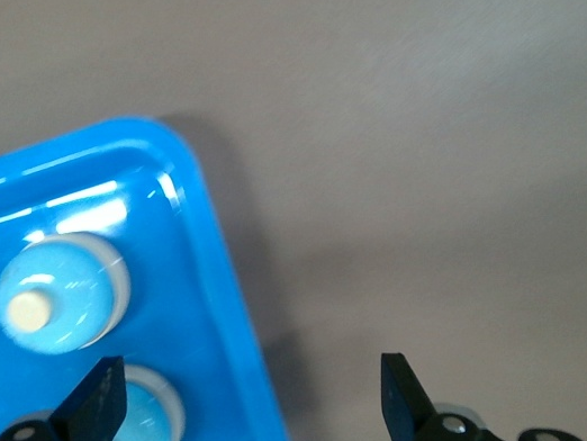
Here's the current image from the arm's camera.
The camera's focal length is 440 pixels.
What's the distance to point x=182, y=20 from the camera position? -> 22.9cm
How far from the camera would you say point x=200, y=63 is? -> 23.1cm
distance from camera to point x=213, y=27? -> 22.9cm
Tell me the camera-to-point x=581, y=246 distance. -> 23.5cm
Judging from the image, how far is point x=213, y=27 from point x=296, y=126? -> 7.0cm
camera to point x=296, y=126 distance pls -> 23.3cm
